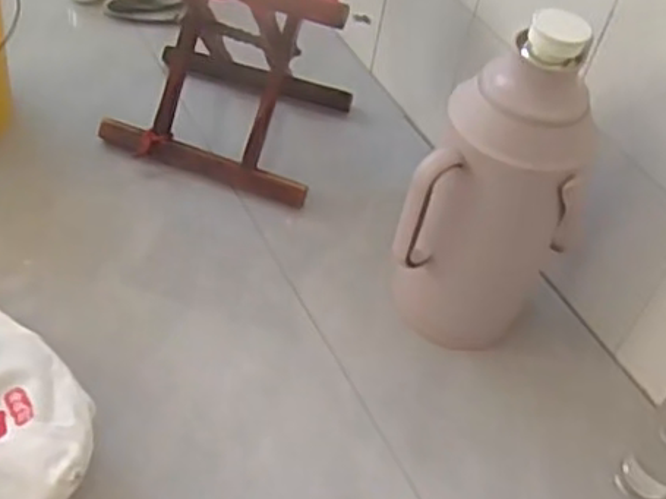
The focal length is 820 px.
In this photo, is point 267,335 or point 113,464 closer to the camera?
point 113,464

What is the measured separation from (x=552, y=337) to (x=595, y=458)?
0.572 ft

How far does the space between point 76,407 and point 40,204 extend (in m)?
0.373

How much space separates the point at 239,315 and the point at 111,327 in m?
0.155

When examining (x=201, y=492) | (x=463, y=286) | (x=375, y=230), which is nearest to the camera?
(x=201, y=492)

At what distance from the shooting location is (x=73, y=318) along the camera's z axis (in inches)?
38.33

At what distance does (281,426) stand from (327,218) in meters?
0.313

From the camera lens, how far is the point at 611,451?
37.08 inches

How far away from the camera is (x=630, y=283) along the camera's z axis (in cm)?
98.6

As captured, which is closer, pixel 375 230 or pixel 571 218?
pixel 571 218

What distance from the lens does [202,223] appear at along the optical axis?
3.604 feet

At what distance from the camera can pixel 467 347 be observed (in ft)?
3.361

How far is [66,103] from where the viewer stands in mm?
1172

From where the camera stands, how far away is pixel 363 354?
3.202 feet

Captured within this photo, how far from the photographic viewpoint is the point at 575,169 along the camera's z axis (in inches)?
32.42

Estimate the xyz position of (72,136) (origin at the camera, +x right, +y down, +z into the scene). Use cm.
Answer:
(-36.9, -15.9, 112.5)

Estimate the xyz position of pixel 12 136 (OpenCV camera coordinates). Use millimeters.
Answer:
(-446, -157, 1101)

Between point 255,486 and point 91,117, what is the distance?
1.955 ft

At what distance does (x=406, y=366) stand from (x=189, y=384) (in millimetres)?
256

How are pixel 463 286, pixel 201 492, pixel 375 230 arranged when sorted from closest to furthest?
pixel 201 492 → pixel 463 286 → pixel 375 230

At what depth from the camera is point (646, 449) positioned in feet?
3.086

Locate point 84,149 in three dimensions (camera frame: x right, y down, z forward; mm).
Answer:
(-349, -139, 1117)
